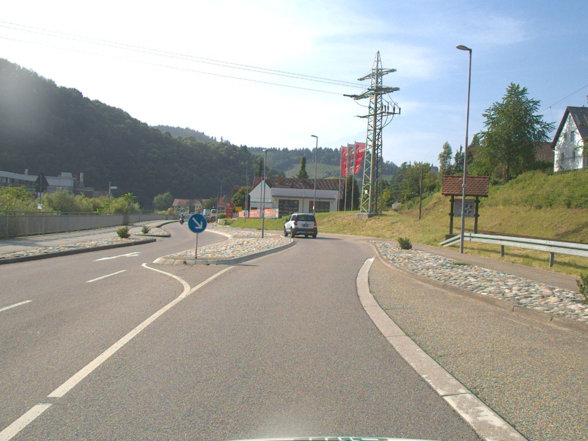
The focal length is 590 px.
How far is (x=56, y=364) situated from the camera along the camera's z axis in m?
5.99

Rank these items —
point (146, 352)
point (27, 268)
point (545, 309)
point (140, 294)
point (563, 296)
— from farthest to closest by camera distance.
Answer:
point (27, 268)
point (140, 294)
point (563, 296)
point (545, 309)
point (146, 352)

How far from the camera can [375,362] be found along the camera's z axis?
20.4 ft

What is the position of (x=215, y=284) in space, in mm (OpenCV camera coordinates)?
(-1724, 1342, 13136)

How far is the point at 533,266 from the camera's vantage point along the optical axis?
17.6 metres

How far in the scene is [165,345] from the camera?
699 centimetres

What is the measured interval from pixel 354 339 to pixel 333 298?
3629mm

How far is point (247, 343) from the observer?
7117 millimetres

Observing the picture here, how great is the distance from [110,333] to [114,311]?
180 cm

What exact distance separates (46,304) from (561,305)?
28.1 feet

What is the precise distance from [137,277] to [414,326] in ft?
26.8

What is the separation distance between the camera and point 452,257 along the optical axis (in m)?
21.0

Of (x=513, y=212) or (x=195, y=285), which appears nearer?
(x=195, y=285)

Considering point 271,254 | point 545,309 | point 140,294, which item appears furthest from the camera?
point 271,254

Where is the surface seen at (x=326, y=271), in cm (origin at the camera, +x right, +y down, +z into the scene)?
(90, 133, 1631)

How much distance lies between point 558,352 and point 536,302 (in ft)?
11.2

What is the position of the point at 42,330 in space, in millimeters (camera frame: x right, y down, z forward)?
(-3285, 1375, 7846)

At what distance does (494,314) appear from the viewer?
9.33 meters

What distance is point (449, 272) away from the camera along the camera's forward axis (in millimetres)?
14512

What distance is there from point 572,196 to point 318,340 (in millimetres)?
49269

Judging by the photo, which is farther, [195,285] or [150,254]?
[150,254]

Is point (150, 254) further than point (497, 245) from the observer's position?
No

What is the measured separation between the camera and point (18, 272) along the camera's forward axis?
50.4 ft
